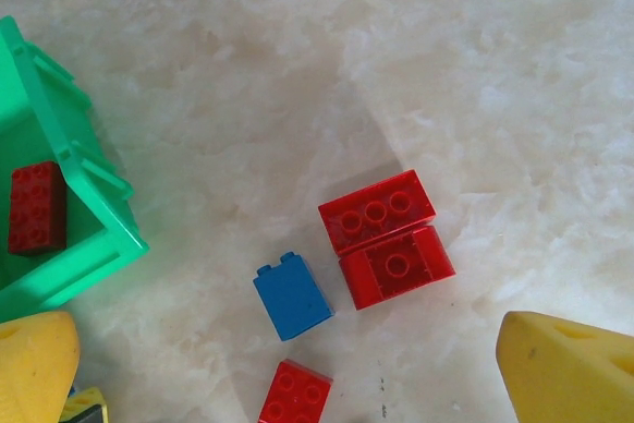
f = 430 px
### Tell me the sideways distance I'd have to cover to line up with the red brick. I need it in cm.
left: 17.5 cm

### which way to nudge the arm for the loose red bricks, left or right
right

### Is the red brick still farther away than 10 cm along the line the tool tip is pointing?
yep

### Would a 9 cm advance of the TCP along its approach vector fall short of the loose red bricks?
yep

